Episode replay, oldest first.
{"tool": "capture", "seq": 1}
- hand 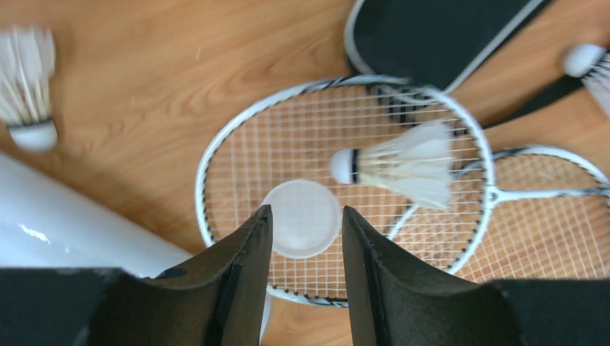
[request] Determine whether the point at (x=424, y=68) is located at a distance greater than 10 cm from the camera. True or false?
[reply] True.
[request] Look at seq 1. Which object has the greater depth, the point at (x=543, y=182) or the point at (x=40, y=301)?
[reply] point at (x=543, y=182)
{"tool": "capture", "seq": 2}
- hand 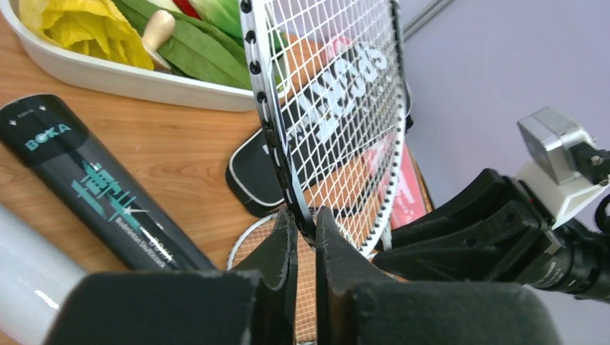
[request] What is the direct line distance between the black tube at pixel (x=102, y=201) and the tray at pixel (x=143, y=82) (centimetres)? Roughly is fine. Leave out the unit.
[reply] 16
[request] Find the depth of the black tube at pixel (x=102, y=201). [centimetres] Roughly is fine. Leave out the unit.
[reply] 29
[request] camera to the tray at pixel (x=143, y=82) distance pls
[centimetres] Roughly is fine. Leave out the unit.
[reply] 37
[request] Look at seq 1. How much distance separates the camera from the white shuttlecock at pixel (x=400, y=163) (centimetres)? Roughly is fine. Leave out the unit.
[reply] 21
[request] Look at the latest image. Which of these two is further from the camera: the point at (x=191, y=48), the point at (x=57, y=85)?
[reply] point at (x=191, y=48)
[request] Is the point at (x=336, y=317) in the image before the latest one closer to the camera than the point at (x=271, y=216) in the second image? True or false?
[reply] True.
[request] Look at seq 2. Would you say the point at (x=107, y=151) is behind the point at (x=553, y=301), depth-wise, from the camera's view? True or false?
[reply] False.
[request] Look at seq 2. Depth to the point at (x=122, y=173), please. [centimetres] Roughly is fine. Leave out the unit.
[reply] 31
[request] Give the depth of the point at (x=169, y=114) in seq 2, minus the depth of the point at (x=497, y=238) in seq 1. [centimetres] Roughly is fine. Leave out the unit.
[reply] 15
